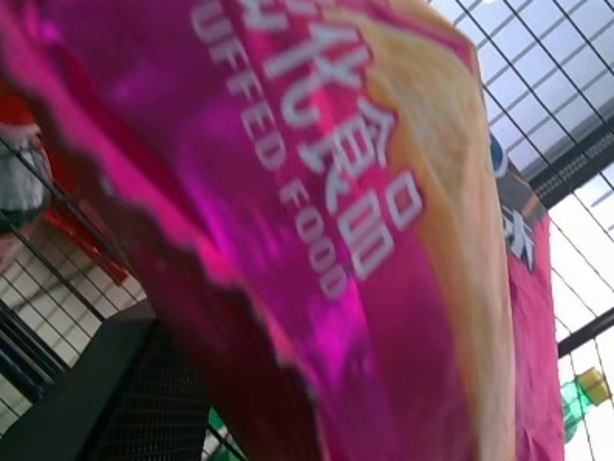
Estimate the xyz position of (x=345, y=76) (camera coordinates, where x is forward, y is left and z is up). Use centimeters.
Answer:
(8.0, -0.5, 2.0)

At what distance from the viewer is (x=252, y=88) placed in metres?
0.069

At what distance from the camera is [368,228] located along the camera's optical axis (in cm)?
7.6

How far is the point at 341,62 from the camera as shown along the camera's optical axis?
8.0 cm

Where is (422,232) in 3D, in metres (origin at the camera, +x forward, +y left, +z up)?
(0.081, -0.016, 0.000)

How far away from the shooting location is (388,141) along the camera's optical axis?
8.2cm

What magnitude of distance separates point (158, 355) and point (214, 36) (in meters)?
0.038

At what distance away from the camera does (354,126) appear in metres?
0.078

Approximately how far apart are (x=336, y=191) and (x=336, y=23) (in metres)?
0.026

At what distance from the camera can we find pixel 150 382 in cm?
7.4

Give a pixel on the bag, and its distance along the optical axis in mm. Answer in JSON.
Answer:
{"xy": [348, 254], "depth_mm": 73}

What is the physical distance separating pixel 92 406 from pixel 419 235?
44 mm

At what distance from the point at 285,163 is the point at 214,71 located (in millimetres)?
12

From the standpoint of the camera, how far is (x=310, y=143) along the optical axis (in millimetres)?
72

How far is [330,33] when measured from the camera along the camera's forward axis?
0.267 feet
